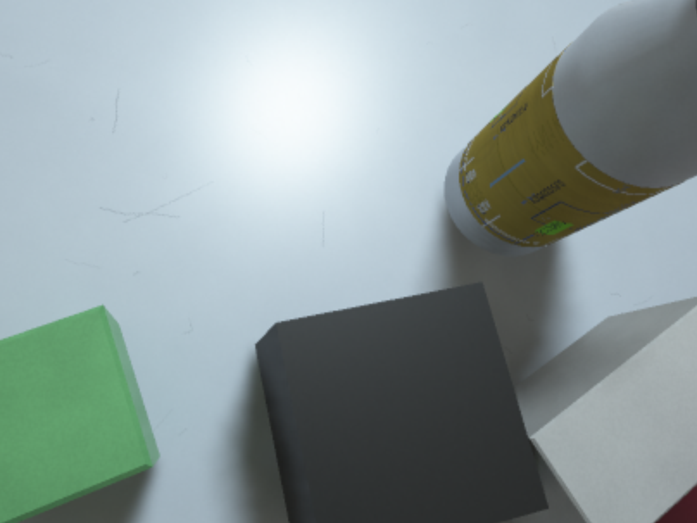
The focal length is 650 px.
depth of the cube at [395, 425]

Maybe 17.0 cm.

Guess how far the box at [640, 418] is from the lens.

The camera is 19.2 cm from the box at [640, 418].

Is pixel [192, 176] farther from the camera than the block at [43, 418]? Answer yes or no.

Yes

